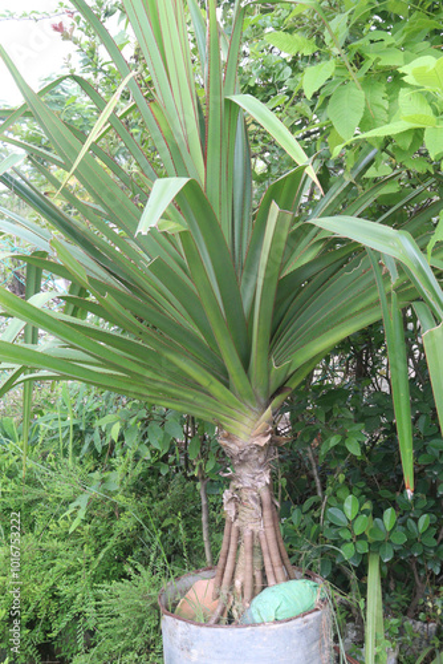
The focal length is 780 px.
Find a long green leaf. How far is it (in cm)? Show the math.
Location: (397, 375)
Endpoints: (368, 250), (413, 492)
Apparent size = sqrt((413 - 368)^2 + (492 - 250)^2) = 246 px
Physical size ≈ 52.6 cm
Distance from the camera = focal length * physical size / apparent size = 780 * 52.6 / 246 = 166.8 cm
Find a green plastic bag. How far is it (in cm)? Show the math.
Location: (284, 602)
Endpoints: (242, 618), (320, 588)
Apparent size = sqrt((320 - 242)^2 + (618 - 588)^2) = 84 px
Physical size ≈ 21.2 cm
Distance from the camera = focal length * physical size / apparent size = 780 * 21.2 / 84 = 196.9 cm
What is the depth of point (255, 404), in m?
2.11
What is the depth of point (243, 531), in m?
2.12
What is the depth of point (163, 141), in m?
2.01
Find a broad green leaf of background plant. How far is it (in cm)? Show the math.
Location: (346, 109)
Endpoints: (344, 138), (349, 83)
Apparent size = sqrt((349 - 344)^2 + (138 - 83)^2) = 55 px
Physical size ≈ 12.8 cm
Distance from the camera = focal length * physical size / apparent size = 780 * 12.8 / 55 = 181.5 cm
